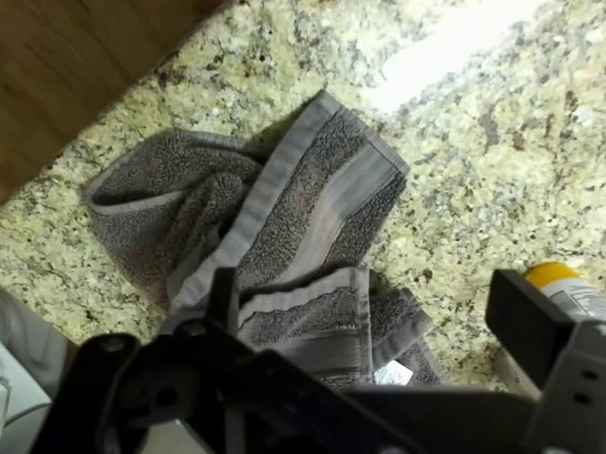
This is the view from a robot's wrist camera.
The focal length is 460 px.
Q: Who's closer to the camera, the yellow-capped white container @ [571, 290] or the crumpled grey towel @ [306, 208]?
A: Looks like the crumpled grey towel.
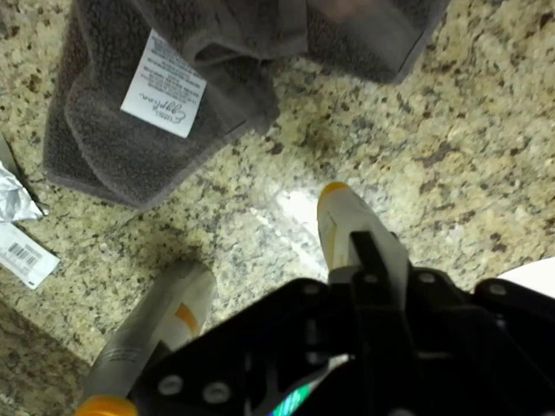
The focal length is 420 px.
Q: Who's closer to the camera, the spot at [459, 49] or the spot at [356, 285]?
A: Looks like the spot at [356, 285].
